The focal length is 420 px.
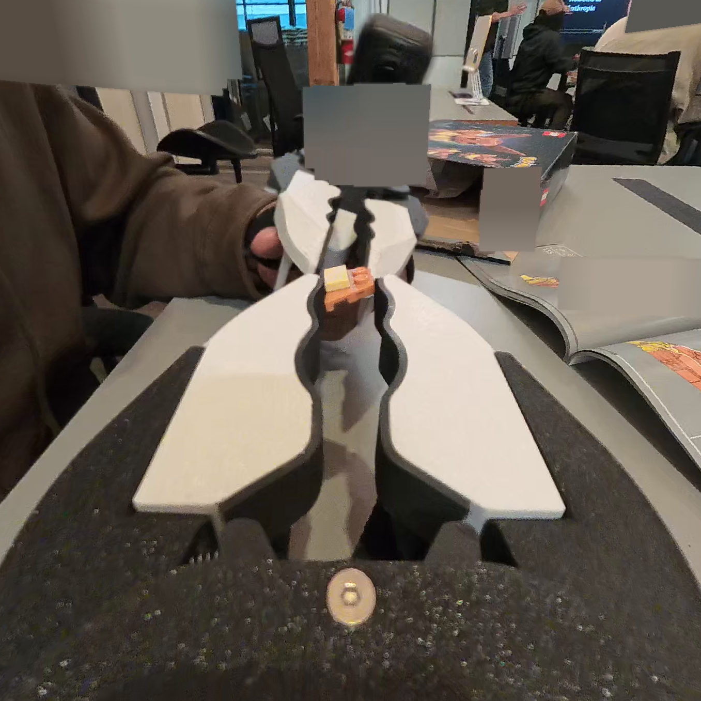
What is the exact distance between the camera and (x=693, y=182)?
2.109 feet

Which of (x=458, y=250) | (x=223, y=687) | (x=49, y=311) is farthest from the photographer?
(x=458, y=250)

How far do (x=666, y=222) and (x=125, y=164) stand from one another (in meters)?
0.62

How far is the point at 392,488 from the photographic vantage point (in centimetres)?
7.7

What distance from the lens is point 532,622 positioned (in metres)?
0.05

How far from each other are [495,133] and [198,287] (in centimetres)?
50.6

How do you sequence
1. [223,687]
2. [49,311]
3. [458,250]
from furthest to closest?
[458,250] > [49,311] > [223,687]

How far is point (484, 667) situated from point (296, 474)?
0.118ft

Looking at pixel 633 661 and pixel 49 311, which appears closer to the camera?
pixel 633 661

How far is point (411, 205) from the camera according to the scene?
0.813 feet

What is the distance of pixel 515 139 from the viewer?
57.2 centimetres

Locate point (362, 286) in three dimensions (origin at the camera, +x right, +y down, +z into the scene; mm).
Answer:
(4, -23, 141)

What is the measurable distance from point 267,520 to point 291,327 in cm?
4.4

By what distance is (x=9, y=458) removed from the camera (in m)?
0.28

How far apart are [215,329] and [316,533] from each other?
0.19 meters

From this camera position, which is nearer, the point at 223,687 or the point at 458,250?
the point at 223,687

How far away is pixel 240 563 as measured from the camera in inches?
2.21

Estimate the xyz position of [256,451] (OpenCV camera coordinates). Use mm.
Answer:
(-16, 17, 74)

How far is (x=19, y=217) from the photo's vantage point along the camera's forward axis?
27.4cm

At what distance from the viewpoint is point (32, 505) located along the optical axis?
22.5 cm

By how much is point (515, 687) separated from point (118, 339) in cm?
49.5

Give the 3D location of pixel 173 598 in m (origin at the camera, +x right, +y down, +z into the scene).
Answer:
(-0.021, 0.029, 0.053)

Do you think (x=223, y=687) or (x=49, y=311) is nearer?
(x=223, y=687)
